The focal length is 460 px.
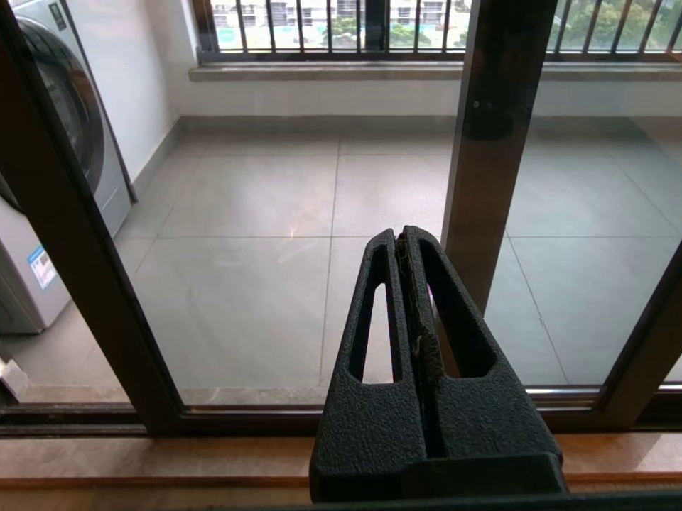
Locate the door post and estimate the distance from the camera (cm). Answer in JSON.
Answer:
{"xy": [50, 213], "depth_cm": 62.3}

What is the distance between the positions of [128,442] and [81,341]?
34.9cm

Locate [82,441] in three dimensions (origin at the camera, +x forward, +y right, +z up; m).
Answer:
(0.989, -0.552, -0.399)

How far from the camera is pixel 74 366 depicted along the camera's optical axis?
1.146 metres

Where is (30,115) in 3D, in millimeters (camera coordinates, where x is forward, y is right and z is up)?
(534, -354, 160)

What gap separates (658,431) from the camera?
0.884m

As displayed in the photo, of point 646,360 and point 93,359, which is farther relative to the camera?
point 93,359

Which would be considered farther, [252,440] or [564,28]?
[252,440]

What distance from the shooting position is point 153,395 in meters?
0.896

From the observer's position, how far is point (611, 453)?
0.863 metres

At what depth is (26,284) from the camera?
1094 millimetres

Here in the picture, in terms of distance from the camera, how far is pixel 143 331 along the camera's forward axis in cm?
78.4

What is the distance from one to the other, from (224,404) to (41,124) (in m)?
0.643

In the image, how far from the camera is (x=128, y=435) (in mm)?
995

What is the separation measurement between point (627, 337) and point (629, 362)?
0.041m

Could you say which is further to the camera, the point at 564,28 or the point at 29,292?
the point at 29,292

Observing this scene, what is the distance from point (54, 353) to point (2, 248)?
1.014ft

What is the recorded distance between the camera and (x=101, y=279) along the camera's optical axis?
2.291 feet
